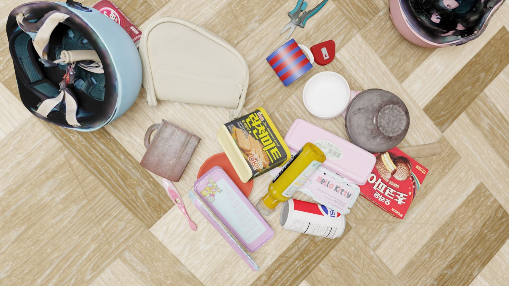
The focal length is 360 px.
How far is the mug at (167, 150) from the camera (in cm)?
75.6
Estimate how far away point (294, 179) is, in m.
0.75
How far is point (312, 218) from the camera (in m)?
0.78
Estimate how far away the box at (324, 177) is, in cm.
79.6
